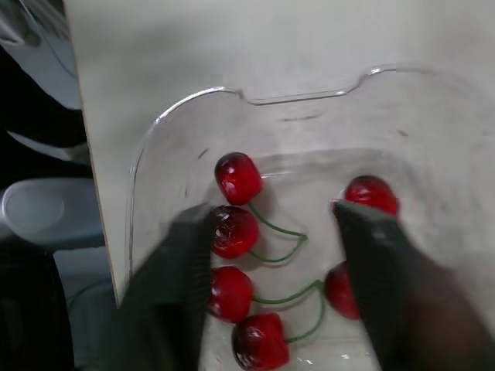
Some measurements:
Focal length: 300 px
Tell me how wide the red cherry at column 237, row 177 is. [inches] For the red cherry at column 237, row 177, the width is 0.9 inches.
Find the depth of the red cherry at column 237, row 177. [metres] The camera is separated from the red cherry at column 237, row 177 by 0.176 metres.
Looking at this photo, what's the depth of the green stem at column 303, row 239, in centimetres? Relative to the camera, the green stem at column 303, row 239 sits at a depth of 19.0 centimetres.
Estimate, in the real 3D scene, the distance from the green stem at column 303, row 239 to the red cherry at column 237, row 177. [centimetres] The distance from the green stem at column 303, row 239 to the red cherry at column 237, row 177 is 5.7 centimetres.
